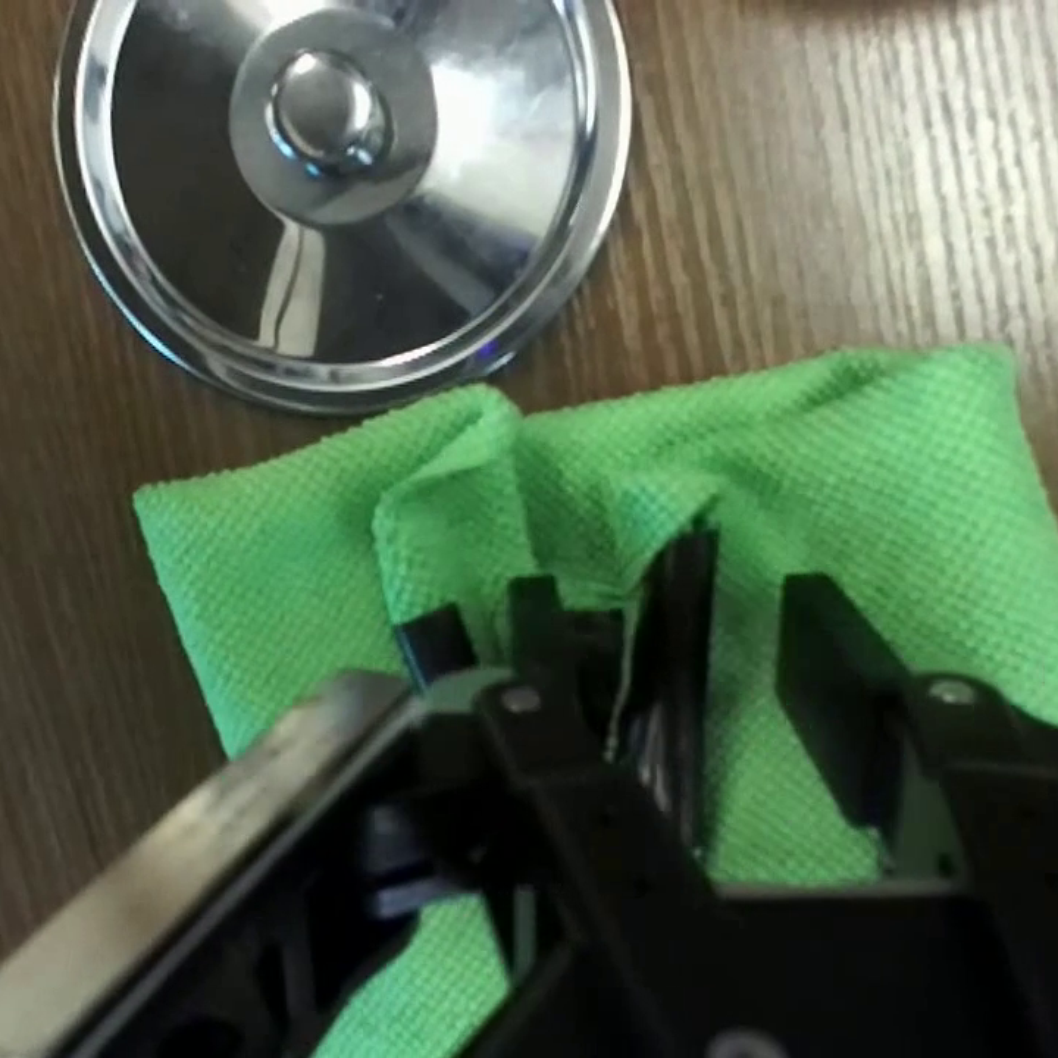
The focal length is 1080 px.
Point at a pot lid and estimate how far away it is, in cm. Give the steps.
Pixel: (344, 159)
Edge pixels: (69, 206), (613, 206)
Apparent size = 613 - 69 = 544 px
True size ≈ 9.7 cm
Depth = focal length × true size / apparent size = 1080 × 9.7 / 544 = 19.3 cm
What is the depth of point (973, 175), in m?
0.179
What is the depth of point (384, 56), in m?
0.184
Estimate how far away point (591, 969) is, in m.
0.082
